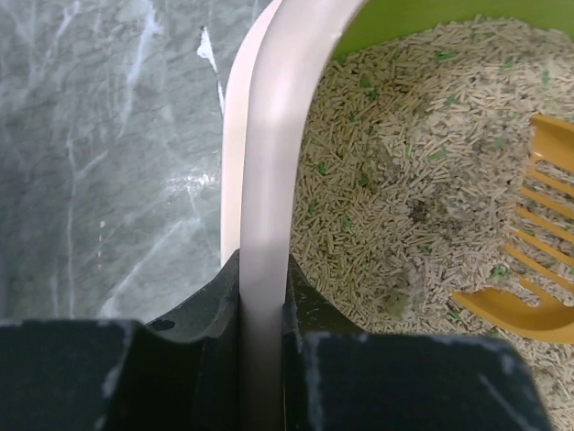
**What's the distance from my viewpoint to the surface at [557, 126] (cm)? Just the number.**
18.7

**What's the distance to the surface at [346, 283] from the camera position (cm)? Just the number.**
21.5

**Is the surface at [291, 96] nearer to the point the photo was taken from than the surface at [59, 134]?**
yes

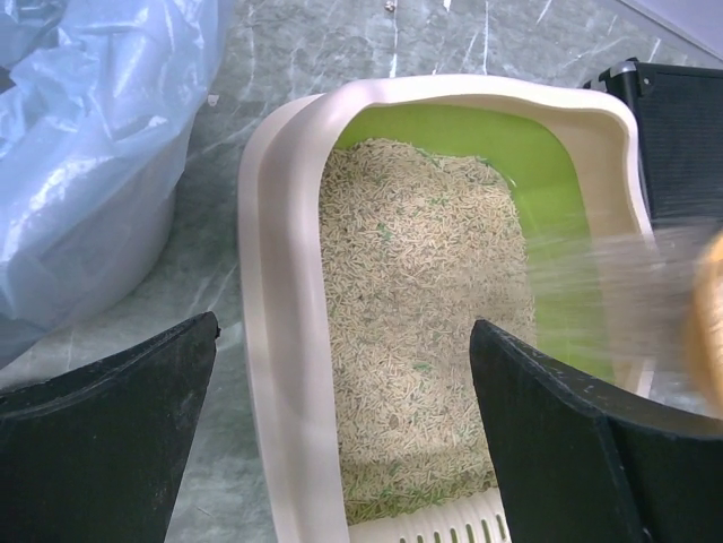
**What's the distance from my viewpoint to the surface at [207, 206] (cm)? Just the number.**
34.0

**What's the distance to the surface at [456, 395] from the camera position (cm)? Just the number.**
37.8

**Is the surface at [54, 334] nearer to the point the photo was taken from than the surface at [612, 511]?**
no

